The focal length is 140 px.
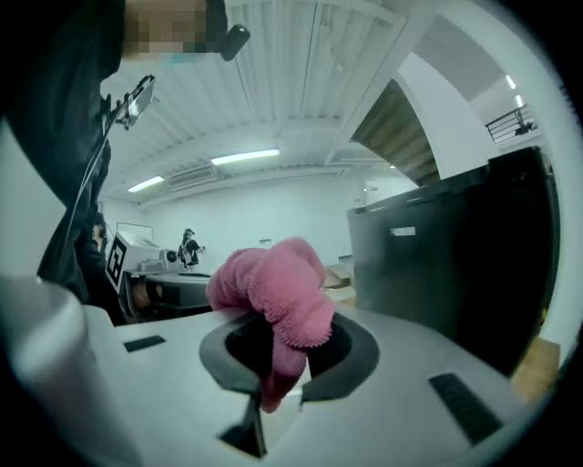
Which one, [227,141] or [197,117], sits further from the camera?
[227,141]

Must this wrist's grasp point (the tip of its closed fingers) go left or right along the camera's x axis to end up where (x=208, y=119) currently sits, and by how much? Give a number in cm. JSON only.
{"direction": "left", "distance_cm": 115.7}

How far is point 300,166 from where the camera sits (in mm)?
3279

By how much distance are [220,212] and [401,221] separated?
378.2 centimetres

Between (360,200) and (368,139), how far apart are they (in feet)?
5.803

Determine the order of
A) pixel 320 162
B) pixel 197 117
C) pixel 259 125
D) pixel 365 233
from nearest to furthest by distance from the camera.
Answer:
pixel 365 233 → pixel 197 117 → pixel 259 125 → pixel 320 162

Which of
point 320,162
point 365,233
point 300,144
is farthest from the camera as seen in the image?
point 320,162

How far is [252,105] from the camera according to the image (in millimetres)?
1431

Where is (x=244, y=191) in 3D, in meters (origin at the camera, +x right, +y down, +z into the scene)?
(-1.159, -1.005, 3.398)

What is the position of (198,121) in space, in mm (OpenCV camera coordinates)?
(-1320, -1578, 1458)

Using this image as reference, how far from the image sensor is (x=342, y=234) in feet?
11.450

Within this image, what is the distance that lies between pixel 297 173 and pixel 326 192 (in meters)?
0.928

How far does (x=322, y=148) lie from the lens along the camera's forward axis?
2646 mm

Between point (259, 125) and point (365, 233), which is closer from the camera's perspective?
point (365, 233)

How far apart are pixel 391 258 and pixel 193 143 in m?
2.844

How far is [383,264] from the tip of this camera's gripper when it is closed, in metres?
0.278

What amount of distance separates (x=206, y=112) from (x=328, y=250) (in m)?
3.697

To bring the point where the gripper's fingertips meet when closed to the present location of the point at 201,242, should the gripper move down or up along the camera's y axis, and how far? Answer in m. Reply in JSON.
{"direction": "down", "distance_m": 0.255}

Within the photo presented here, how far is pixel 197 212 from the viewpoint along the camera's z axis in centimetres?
336.6

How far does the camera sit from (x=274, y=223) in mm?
3435

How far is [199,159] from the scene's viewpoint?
7.734 ft

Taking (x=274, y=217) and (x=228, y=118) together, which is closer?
(x=228, y=118)

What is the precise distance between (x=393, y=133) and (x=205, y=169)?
3.687 m

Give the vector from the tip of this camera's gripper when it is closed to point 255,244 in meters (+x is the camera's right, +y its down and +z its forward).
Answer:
(-0.855, 0.304, 3.322)

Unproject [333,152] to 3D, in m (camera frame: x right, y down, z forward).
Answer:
(0.876, -1.541, 2.437)

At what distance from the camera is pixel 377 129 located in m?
1.731

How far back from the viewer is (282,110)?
5.304 feet
